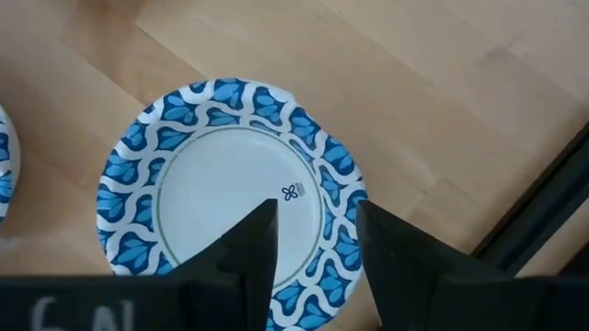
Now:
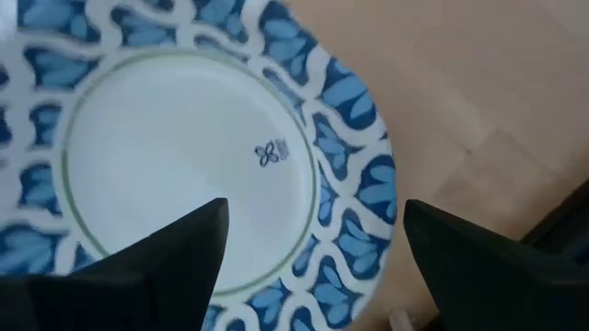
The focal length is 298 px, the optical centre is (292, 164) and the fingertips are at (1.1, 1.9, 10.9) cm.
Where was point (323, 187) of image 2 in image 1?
[327, 213]
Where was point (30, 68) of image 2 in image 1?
[157, 138]
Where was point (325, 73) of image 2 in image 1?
[325, 143]
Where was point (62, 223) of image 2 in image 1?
[153, 236]
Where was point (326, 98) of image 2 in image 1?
[325, 157]
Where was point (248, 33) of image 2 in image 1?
[282, 121]
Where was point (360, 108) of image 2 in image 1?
[345, 163]
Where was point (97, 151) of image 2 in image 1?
[181, 189]
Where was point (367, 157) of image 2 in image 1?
[350, 191]
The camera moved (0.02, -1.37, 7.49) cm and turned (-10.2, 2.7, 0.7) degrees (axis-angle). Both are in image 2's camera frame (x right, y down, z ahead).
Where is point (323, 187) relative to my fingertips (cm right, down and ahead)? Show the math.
Same point in image 1: (327, 213)
Lens distortion: small
With the camera's turn undone = (327, 213) rotated by (10.2, -2.7, -0.7) degrees = (313, 159)
Parallax in y = 159 - 187 = -28 px
Pixels from centre = 159 - 164 = -5 px
Depth = (focal length * move down - pixels from centre * move ahead) / parallax = (298 * (-1.37) - (-5) * 7.49) / (-28) = (-408.26 - (-37.45)) / (-28) = -370.81 / (-28) = 13.2 cm
Right of the camera = (x - centre x) * depth / focal length = (323 - 292) * 13.2 / 298 = 1.4 cm
Down from the camera = (y - centre y) * depth / focal length = (187 - 164) * 13.2 / 298 = 1.0 cm
Offset = (right, down, depth) - fingertips = (1.4, 1.0, 13.2) - (1.1, 1.9, 10.9) = (0.3, -0.9, 2.3) cm
Between the fingers? no
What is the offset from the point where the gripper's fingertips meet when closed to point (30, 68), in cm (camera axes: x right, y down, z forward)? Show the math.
Same point in image 1: (157, 138)
Lens distortion: small
With the camera's turn undone = (157, 138) rotated by (10.2, -2.7, -0.7) degrees = (134, 84)
Parallax in x = 134 - 30 = 104 px
Pixels from centre = 134 - 292 = -158 px
Depth = (focal length * move right - pixels from centre * move ahead) / parallax = (298 * 0.02 - (-158) * 7.49) / 104 = (5.96 - (-1183.42)) / 104 = 1189.38 / 104 = 11.4 cm
Right of the camera ≈ -10.2 cm
Down from the camera ≈ -3.7 cm
Offset = (right, down, depth) - fingertips = (-10.2, -3.7, 11.4) - (1.1, 1.9, 10.9) = (-11.3, -5.6, 0.5) cm
Between the fingers? no
